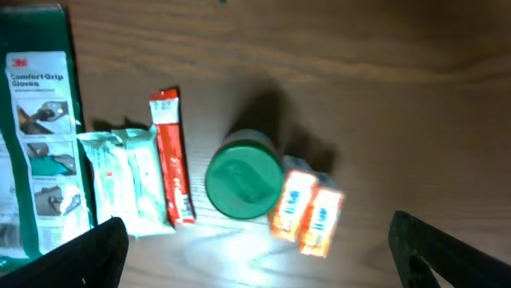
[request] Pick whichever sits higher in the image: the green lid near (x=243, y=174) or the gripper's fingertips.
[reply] the green lid near (x=243, y=174)
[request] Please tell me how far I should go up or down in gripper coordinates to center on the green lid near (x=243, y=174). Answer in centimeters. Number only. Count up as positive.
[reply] -3.9
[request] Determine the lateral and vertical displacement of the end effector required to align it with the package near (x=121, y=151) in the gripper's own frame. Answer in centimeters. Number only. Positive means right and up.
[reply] -14.0, -5.1
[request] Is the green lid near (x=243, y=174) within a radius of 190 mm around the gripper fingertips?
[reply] yes
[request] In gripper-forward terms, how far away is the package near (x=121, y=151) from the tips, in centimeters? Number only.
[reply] 17.2
